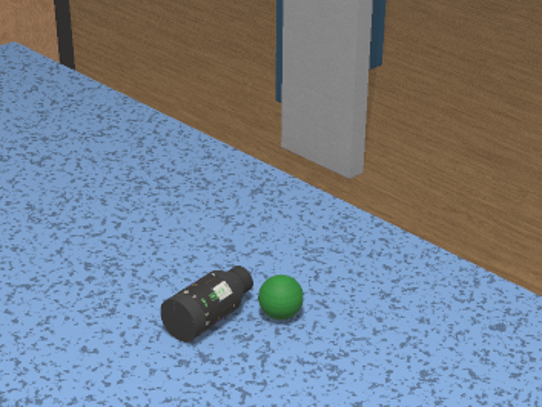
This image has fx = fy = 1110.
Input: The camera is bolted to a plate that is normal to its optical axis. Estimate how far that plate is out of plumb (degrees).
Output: 29
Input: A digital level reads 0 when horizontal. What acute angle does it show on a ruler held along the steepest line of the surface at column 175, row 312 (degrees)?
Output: 89
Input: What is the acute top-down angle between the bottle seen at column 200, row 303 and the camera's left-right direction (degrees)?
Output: 52
